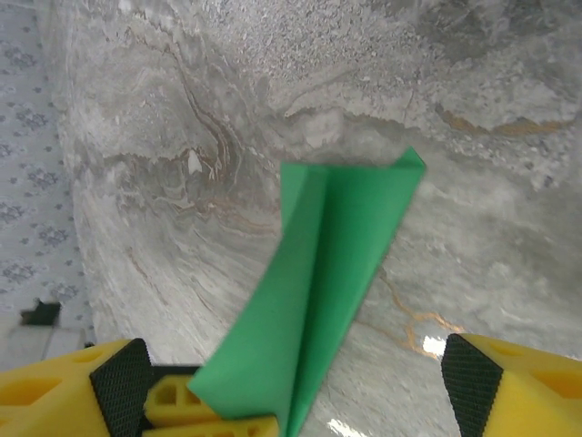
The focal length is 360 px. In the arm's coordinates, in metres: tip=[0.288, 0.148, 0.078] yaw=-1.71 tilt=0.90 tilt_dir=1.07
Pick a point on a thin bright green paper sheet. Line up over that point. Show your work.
Thin bright green paper sheet: pixel (342, 213)
Spot straight below the gripper: (427, 290)
Gap right in the image ≈ -0.040 m
Gap up in the image ≈ 0.027 m
Image right, in the arm's axes = (cos(yaw), sin(yaw)) = (cos(-1.71), sin(-1.71)) = (-0.139, -0.990)
Image up, in the arm's axes = (-sin(yaw), cos(yaw)) = (0.990, -0.139)
Move = gap right × image right + gap up × image up = -0.040 × (-0.139, -0.990) + 0.027 × (0.990, -0.139) = (0.032, 0.036) m
New position = tip + move = (0.288, 0.148) + (0.032, 0.036) = (0.320, 0.184) m
Distance to move = √(0.032² + 0.036²) = 0.048 m
Lined up already (within 0.02 m)? 0.048 ≥ 0.02, so no
